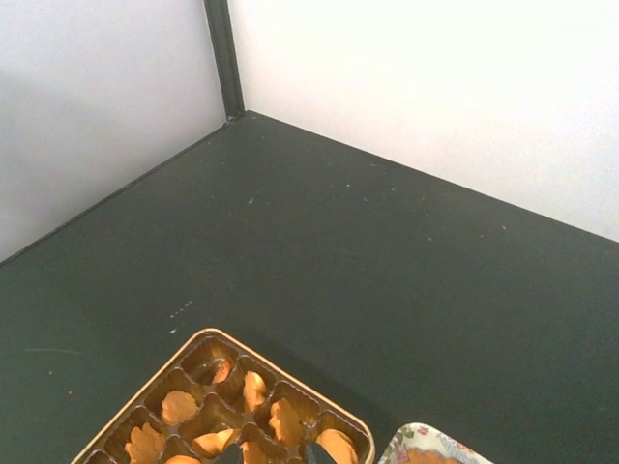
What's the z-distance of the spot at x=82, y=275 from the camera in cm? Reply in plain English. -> The photo places the spot at x=82, y=275 at a depth of 51.0 cm.
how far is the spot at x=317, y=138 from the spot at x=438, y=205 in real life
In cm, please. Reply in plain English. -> As the crow flies, the spot at x=438, y=205 to the spot at x=317, y=138 is 24.4 cm.
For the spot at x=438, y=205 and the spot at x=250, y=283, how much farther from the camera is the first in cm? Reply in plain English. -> The depth of the spot at x=438, y=205 exceeds that of the spot at x=250, y=283 by 8.6 cm.
